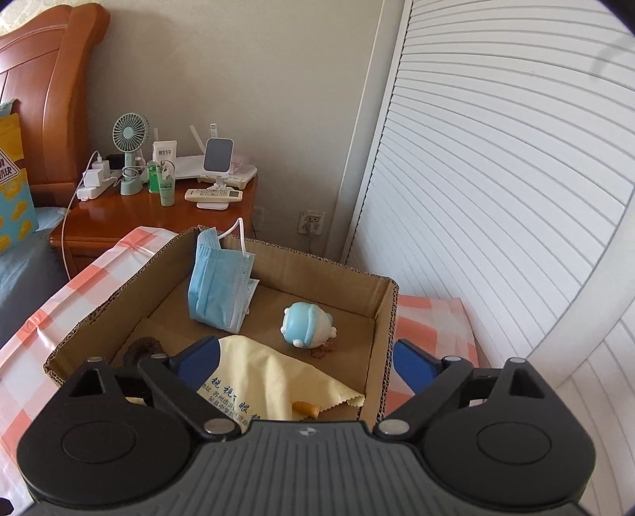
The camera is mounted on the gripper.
Which is closer to where the photo was taken from, the point at x=333, y=505 or the wooden nightstand at x=131, y=216? Answer in a sentence.
Out of the point at x=333, y=505 and the wooden nightstand at x=131, y=216, closest to the camera is the point at x=333, y=505.
Of the wall socket at x=311, y=222 and the white remote control at x=214, y=194, which sits deeper in the scene? Answer in a sentence.
Comparing the white remote control at x=214, y=194 and the wall socket at x=311, y=222, the more distant object is the wall socket.
How far are the wall socket at x=311, y=222 and the wooden nightstand at x=131, y=216 from each other in centimetres? Answer in a sentence.
The wall socket at x=311, y=222 and the wooden nightstand at x=131, y=216 are 60 centimeters apart.
Depth of the white power strip at x=93, y=190 from the viewer in centimetres? Answer in a sentence.
The camera sees the white power strip at x=93, y=190 at a depth of 59 centimeters.
Need depth of the small green fan at x=129, y=133 from the camera. In centimetres, please. Answer in a sentence.
The depth of the small green fan at x=129, y=133 is 57 centimeters.
Which has the lower depth value, the point at x=524, y=153 or the green bottle at x=167, y=190? Answer in a sentence.
Between the green bottle at x=167, y=190 and the point at x=524, y=153, the nearer to the camera turns out to be the point at x=524, y=153.
What is the distance between the camera and the point at x=551, y=158 in centimetres? Answer in a sentence.
The distance between the lens and the point at x=551, y=158 is 24 centimeters.
